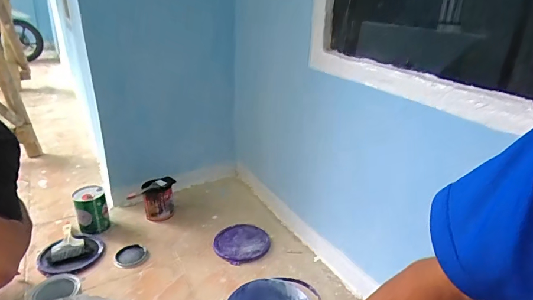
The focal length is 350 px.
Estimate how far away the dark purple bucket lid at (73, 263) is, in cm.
111.9
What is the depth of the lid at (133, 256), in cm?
111.5
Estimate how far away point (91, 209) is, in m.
1.16
